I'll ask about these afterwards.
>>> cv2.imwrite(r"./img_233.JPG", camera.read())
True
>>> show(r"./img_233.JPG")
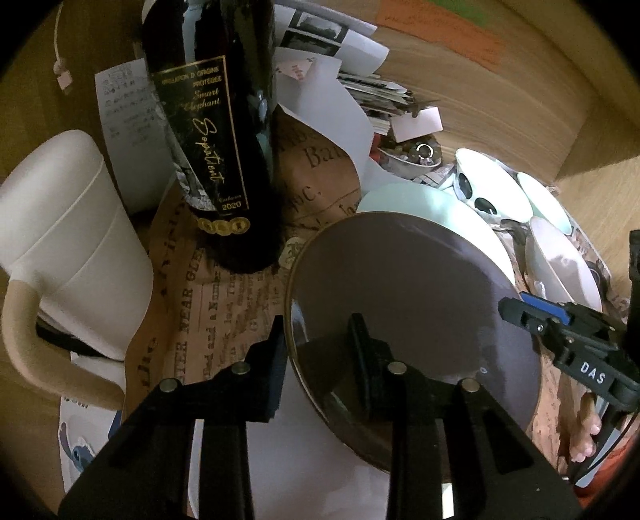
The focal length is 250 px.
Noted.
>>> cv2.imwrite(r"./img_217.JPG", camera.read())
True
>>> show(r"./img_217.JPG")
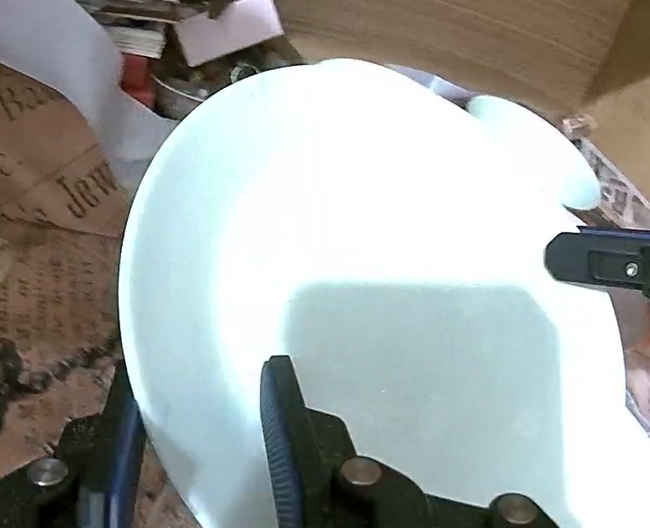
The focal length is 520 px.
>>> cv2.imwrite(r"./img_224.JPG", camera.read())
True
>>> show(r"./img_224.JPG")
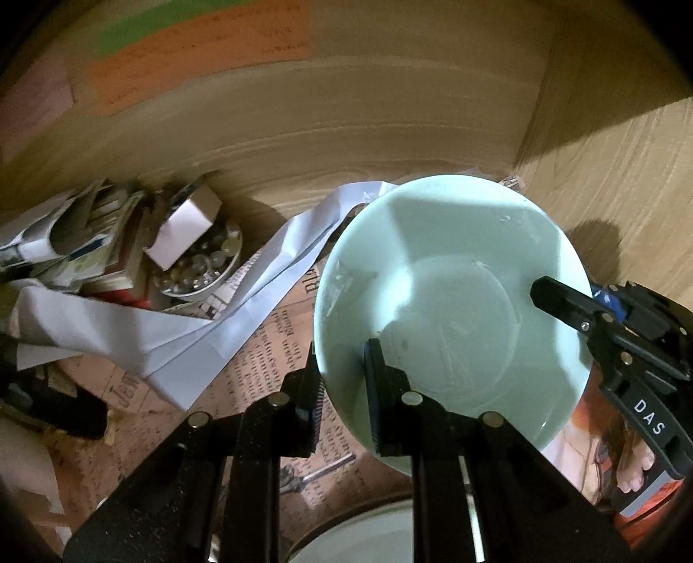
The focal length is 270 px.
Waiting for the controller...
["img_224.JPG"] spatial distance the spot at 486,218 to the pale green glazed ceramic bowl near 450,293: 1.8 inches
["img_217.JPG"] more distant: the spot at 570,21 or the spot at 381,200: The spot at 570,21
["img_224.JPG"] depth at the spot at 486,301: 5.5 inches
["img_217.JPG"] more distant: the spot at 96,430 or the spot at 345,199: The spot at 345,199
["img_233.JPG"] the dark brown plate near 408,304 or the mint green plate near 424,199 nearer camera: The dark brown plate
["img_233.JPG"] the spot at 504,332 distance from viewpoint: 5.7 inches
